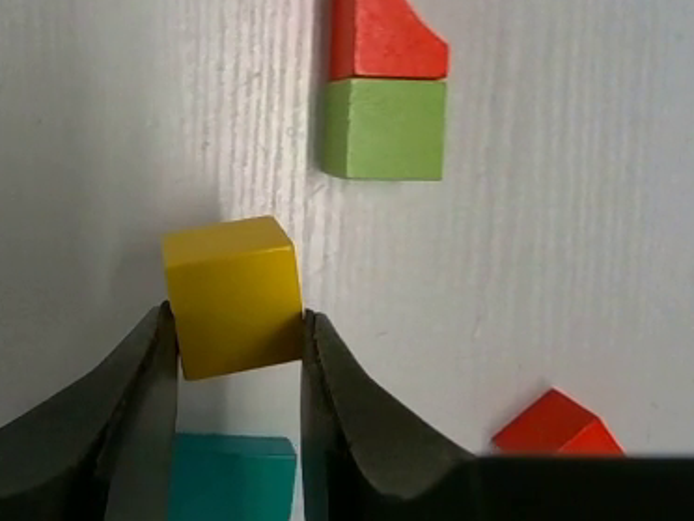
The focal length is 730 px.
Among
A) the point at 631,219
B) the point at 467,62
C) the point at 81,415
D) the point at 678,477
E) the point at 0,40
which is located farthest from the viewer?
the point at 631,219

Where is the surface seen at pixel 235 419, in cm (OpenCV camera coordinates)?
(-3.2, 4.6, 21.0)

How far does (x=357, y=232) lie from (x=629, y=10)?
0.340ft

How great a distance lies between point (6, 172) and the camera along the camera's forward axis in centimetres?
18.2

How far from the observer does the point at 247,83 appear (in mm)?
195

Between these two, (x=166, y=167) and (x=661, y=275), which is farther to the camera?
(x=661, y=275)

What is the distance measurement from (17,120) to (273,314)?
0.093 metres

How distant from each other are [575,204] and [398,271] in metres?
0.058

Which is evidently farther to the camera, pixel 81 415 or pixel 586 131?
pixel 586 131

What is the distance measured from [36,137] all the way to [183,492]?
4.02 inches

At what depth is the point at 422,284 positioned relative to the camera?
8.59 inches

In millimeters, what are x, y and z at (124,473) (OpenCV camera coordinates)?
(-26, 25, 83)

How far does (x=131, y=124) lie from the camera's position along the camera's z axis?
0.619 ft

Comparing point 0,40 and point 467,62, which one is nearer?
point 0,40

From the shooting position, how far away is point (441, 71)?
183 millimetres

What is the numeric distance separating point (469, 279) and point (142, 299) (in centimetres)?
9.5

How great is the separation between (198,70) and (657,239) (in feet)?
0.490

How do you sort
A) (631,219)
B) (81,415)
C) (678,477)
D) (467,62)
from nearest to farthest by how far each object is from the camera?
(678,477) → (81,415) → (467,62) → (631,219)

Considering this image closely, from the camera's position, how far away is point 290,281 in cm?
14.1

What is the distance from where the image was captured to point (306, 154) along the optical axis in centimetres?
20.2

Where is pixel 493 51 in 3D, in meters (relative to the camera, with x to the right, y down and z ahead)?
(0.041, -0.060, 0.212)

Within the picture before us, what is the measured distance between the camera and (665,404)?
0.247 m

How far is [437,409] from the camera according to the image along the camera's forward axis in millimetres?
227
